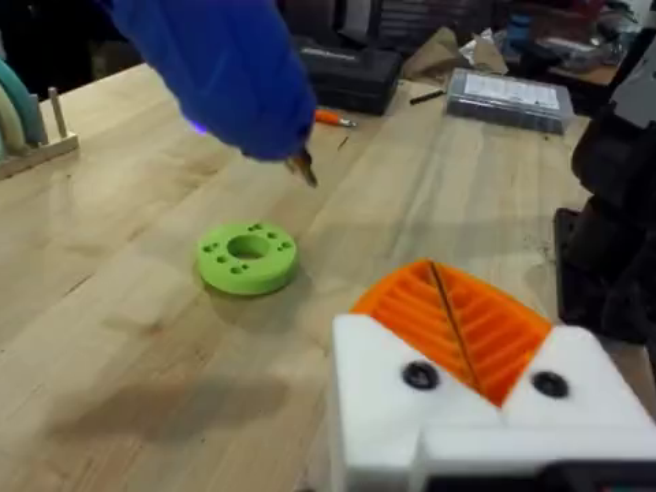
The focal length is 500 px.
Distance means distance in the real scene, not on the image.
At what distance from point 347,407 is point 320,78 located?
730mm

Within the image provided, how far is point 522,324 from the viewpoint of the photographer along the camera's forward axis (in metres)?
0.141

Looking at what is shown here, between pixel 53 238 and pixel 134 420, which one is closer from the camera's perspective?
pixel 134 420

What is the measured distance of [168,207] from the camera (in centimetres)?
51.2

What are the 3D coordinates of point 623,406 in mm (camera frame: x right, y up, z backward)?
(62, -34, -106)

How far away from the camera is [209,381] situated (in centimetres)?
34.0

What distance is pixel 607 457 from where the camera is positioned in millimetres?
82

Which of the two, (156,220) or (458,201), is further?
(458,201)

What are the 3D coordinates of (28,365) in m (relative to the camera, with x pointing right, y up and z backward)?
(-0.206, -0.082, -0.334)

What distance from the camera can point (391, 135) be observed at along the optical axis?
0.733 metres

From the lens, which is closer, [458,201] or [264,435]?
[264,435]

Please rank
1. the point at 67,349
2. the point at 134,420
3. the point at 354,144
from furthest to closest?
the point at 354,144 > the point at 67,349 > the point at 134,420

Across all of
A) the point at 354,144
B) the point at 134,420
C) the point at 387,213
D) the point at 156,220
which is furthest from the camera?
the point at 354,144

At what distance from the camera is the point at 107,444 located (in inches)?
11.57

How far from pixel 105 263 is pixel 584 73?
4.239 feet

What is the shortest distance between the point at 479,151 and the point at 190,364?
1.737 feet

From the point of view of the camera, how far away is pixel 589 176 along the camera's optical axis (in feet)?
1.348

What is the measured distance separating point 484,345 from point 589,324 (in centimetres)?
34.1

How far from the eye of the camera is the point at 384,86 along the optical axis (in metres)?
0.765

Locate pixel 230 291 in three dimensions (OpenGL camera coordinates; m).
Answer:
(-0.081, -0.038, -0.408)

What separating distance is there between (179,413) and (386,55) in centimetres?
73.5

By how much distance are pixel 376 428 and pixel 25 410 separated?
0.297m

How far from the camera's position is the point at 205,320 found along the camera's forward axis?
38.6 centimetres
